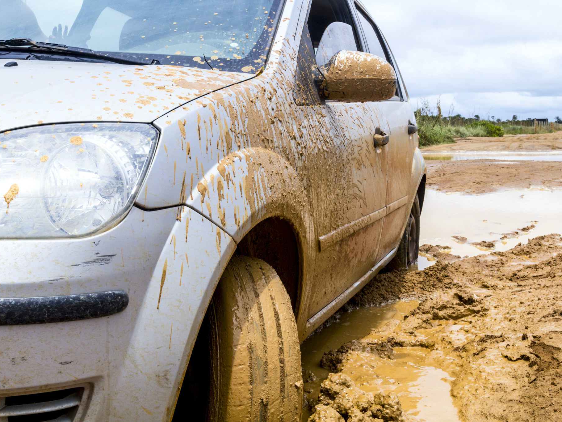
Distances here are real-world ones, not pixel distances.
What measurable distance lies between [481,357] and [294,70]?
4.95 feet

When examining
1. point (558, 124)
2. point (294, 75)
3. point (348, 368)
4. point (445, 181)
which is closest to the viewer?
point (294, 75)

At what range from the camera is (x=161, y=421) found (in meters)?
1.07

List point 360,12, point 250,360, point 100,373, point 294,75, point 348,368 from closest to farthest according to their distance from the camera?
point 100,373 < point 250,360 < point 294,75 < point 348,368 < point 360,12

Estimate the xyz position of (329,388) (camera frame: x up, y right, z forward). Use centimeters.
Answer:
(-62, 17, 170)

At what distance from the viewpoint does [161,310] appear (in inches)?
40.3

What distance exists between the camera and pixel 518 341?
2256mm

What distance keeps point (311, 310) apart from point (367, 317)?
1.12 meters

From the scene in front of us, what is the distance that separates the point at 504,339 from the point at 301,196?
1394 millimetres

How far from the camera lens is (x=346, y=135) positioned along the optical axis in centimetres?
201

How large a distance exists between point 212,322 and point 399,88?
2644mm

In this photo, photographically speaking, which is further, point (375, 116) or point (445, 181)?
point (445, 181)

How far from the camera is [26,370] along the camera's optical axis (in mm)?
919

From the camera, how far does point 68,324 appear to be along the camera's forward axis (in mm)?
937

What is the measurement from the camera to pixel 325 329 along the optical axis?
272 centimetres

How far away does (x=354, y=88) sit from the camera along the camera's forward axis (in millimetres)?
1781

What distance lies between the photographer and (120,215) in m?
0.99

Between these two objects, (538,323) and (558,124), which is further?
(558,124)

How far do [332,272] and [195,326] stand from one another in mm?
995

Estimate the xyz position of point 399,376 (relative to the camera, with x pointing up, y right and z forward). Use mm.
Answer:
(-734, 526, 2160)

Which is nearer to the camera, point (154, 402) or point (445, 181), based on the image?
point (154, 402)

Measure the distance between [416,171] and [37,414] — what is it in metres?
2.85

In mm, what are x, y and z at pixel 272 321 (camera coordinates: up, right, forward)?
(-316, -24, 1379)
